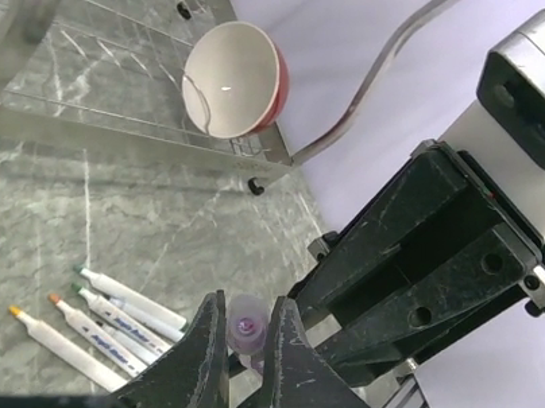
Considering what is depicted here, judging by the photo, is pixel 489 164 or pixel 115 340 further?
pixel 115 340

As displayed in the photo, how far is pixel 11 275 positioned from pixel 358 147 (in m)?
0.557

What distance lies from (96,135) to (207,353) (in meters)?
0.318

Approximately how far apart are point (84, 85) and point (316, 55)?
42.7cm

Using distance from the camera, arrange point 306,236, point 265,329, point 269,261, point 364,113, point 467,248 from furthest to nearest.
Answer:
point 364,113 > point 306,236 > point 269,261 > point 467,248 > point 265,329

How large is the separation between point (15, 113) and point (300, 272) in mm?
405

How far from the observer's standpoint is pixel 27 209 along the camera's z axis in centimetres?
38.5

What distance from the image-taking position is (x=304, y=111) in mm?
842

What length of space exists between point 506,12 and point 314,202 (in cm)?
35.1

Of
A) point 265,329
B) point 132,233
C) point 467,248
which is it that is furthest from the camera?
point 132,233

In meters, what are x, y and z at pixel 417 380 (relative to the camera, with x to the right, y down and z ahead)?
(0.218, 0.266, 0.773)

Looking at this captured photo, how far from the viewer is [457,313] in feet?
0.627

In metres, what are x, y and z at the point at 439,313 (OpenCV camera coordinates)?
(0.062, 0.041, 0.193)

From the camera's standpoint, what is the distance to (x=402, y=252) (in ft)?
0.714

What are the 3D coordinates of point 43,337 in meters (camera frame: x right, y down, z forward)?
(-0.150, 0.087, 0.340)

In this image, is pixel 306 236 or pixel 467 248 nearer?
pixel 467 248

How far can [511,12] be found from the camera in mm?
683

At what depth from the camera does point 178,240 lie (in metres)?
0.502

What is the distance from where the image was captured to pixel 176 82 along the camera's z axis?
2.062 ft

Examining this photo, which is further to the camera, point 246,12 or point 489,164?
point 246,12

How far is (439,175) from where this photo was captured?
7.87 inches

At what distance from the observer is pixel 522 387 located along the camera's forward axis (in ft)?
2.282

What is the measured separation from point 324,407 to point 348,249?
179mm
